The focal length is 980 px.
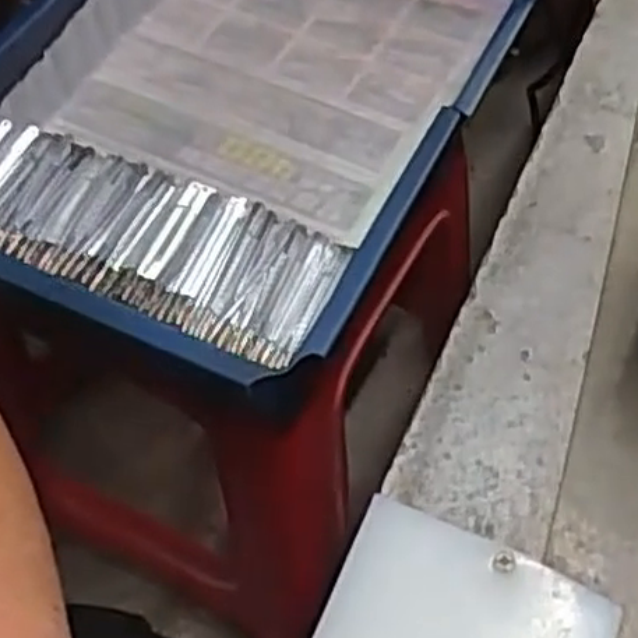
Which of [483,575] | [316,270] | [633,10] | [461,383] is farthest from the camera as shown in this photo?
[316,270]

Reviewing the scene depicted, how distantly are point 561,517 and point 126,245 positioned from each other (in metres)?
0.306

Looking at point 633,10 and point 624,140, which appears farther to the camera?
point 633,10

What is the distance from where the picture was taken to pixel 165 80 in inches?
26.53

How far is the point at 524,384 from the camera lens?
38.5 centimetres

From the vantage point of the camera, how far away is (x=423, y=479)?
1.202 feet

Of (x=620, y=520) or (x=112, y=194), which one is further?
(x=112, y=194)

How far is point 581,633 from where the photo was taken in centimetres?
33.3

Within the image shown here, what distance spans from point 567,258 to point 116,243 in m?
0.265

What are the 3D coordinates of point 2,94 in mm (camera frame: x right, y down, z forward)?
(-190, -136, 603)

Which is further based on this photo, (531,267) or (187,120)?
(187,120)

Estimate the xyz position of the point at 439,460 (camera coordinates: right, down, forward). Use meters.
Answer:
(0.045, 0.052, 0.371)

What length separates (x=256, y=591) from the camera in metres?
0.834

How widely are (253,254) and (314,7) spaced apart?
0.809ft

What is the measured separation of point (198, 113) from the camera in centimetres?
66.3

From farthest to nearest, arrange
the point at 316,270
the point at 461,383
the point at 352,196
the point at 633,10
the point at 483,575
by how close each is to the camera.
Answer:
the point at 352,196
the point at 316,270
the point at 633,10
the point at 461,383
the point at 483,575

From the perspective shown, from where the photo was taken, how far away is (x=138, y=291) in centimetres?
54.8

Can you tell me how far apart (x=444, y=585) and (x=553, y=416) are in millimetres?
81

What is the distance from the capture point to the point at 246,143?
65.3 cm

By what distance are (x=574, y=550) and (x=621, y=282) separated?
12.1 cm

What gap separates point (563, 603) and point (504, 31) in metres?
0.372

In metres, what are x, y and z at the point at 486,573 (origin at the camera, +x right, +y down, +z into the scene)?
(0.057, 0.086, 0.340)

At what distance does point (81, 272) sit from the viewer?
0.564 meters
